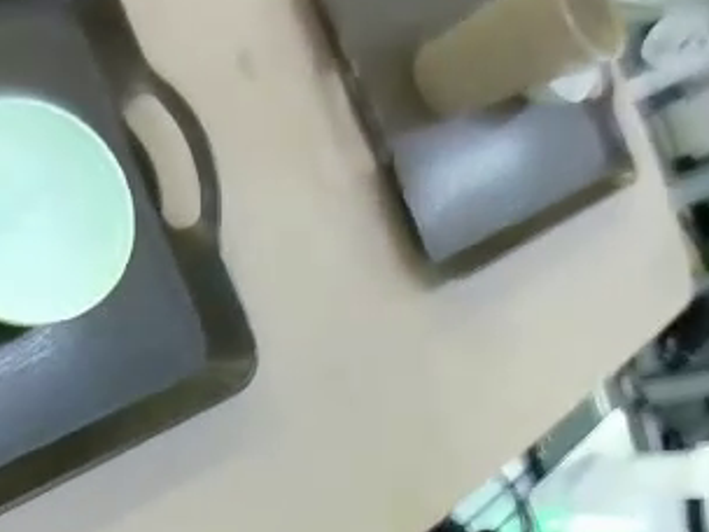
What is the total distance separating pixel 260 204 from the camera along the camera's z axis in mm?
550

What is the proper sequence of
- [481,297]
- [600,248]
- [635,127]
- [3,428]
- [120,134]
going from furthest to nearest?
[635,127] > [600,248] > [481,297] > [120,134] > [3,428]

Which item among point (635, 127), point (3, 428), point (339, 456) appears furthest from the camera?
point (635, 127)

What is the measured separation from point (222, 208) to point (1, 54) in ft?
0.548

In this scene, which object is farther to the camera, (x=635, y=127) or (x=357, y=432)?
(x=635, y=127)

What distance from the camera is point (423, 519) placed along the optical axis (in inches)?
23.39

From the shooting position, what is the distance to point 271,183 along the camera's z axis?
0.560 metres

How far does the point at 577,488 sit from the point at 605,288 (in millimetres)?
259

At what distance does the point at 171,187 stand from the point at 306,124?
0.427ft

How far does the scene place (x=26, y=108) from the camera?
39.6cm

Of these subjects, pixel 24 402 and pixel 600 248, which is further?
pixel 600 248

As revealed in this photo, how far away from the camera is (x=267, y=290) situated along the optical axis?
21.23 inches

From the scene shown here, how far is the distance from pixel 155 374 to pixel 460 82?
348 millimetres

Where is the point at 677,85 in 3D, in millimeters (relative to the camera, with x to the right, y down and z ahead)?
(911, -519, 2251)

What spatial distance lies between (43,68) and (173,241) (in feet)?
0.419

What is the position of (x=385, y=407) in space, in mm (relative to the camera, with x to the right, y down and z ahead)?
(23, 98, 590)

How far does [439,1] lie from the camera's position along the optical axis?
0.732 meters

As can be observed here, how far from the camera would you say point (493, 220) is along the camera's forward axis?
27.99 inches

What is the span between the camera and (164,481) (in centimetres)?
46.0

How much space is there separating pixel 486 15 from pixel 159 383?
0.363 meters

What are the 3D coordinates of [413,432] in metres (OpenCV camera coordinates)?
(0.044, 0.120, 0.604)

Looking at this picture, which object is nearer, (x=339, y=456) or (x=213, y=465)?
(x=213, y=465)

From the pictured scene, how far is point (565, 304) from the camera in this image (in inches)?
30.43
